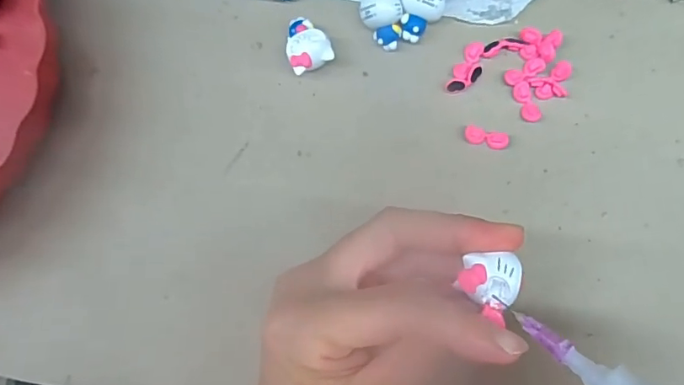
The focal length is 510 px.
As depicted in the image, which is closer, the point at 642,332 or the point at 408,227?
the point at 408,227

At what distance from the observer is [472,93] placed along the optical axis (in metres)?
0.289

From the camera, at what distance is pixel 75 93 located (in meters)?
0.324

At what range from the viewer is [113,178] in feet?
1.042

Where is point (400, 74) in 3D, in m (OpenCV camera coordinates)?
(0.036, -0.071, 0.299)

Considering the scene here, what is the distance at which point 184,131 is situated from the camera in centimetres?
31.6

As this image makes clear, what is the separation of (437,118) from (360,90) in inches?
1.93

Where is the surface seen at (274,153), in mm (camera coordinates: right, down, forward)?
(-39, -23, 305)

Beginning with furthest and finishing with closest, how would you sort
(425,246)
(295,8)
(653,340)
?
(295,8)
(653,340)
(425,246)

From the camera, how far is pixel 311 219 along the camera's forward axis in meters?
0.293

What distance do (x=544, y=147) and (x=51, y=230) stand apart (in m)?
0.293

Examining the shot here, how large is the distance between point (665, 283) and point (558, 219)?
6.5 cm

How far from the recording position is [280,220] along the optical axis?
0.298 metres

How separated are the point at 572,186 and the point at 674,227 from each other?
0.060m

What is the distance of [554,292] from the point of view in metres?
0.271

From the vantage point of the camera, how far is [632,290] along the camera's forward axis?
0.858ft

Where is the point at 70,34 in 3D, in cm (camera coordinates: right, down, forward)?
(-16.8, -10.0, 33.1)

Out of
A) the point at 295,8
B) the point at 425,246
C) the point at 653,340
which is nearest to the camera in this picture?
the point at 425,246

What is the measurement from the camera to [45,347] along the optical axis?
1.012 feet

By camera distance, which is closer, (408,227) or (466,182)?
(408,227)

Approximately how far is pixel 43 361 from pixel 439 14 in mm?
301

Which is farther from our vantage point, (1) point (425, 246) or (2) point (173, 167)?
(2) point (173, 167)

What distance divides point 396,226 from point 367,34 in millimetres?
157
